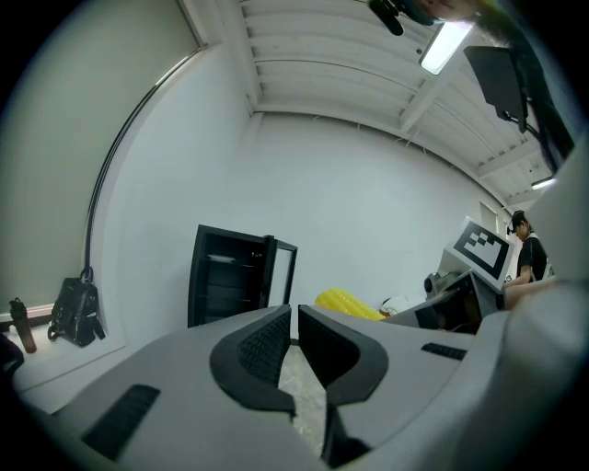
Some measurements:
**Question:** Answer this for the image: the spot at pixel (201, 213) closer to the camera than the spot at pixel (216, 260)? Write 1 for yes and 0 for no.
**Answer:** 0

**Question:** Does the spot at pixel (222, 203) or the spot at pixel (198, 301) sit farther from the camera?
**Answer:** the spot at pixel (222, 203)

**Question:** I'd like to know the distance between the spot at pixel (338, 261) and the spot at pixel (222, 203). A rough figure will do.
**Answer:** 1.3 meters

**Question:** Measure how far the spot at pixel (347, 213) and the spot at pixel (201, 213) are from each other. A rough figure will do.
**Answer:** 1.4 meters

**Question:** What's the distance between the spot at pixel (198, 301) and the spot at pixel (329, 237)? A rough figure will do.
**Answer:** 1.2 meters

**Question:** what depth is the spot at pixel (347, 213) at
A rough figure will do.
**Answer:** 1.4 meters

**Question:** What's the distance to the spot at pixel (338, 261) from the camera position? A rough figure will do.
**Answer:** 1.3 meters

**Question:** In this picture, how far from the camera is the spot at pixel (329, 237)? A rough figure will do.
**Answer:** 1.3 meters

